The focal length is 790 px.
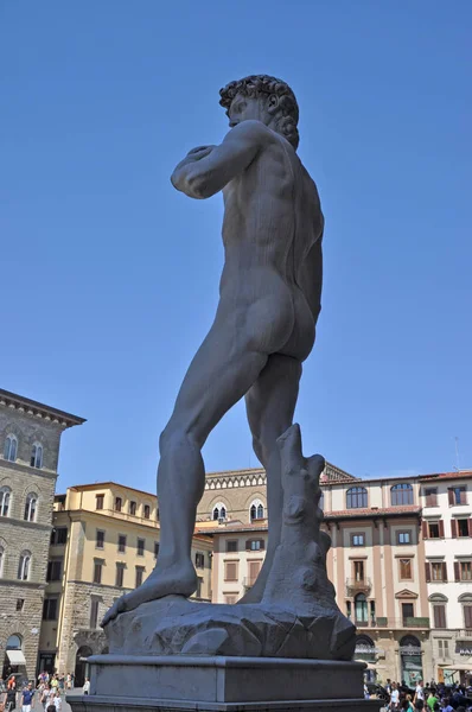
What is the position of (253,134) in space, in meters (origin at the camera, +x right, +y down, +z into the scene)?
(0.10, -1.27, 4.55)

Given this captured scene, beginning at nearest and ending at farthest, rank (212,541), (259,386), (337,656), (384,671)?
(337,656)
(259,386)
(384,671)
(212,541)

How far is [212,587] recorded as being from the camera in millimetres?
57250

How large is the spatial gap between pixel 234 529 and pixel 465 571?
16.3 m

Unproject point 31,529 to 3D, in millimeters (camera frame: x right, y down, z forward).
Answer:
(-12956, 11003, 50250)

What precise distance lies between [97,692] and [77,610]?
168 ft

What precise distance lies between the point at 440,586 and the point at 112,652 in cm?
5139

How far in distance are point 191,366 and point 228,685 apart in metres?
1.75

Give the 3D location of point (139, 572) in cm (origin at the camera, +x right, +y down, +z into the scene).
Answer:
(-703, 1574, 5769)

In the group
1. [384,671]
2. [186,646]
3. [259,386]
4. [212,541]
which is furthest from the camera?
[212,541]

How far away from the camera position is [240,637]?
10.5ft

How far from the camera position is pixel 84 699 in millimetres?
3350

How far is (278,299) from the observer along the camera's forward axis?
14.2ft

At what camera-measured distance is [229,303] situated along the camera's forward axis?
14.3 feet

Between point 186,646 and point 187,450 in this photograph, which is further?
point 187,450

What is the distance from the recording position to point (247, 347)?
4.23m

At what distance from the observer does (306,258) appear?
5.06 m

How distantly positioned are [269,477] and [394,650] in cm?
5070

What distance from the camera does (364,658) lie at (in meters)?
50.7

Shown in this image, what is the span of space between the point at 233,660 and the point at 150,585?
0.71m

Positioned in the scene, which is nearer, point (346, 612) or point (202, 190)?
point (202, 190)

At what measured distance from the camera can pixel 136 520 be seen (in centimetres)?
5850
